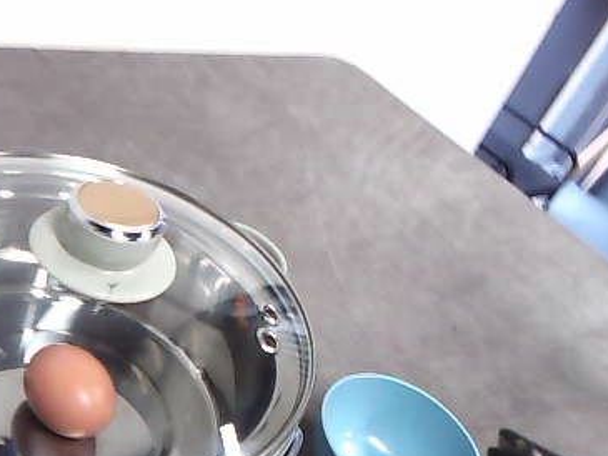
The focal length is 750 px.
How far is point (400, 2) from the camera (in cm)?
120.5
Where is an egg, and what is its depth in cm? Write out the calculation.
Pixel: (70, 395)
Edges: (34, 354), (106, 426)
Size in pixels = sqrt((106 - 34)^2 + (426 - 354)^2) = 102 px
Actual size ≈ 5.6 cm
Depth = focal length * actual size / size in pixels = 750 * 5.6 / 102 = 41.2 cm
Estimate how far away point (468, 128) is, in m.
1.656
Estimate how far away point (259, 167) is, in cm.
82.7
